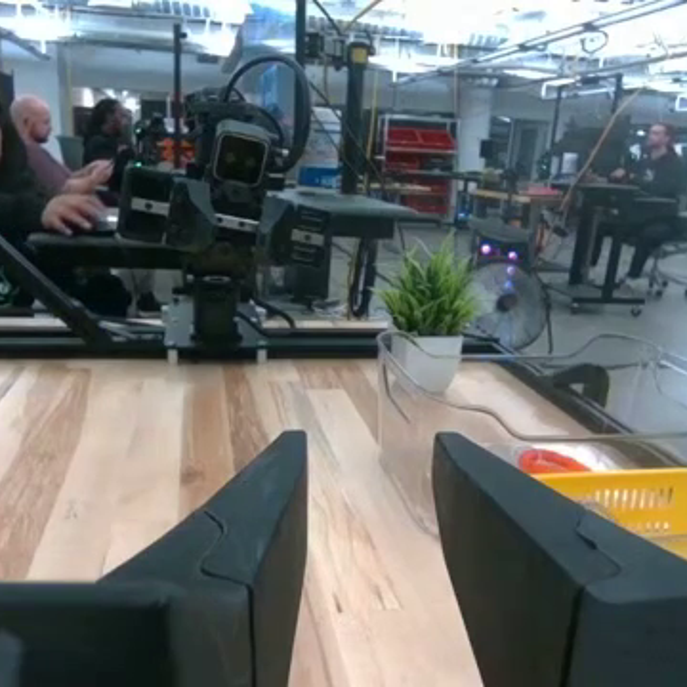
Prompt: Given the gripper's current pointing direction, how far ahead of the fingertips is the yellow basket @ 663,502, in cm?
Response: 25.4 cm.

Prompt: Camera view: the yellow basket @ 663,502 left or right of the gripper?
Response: Right.

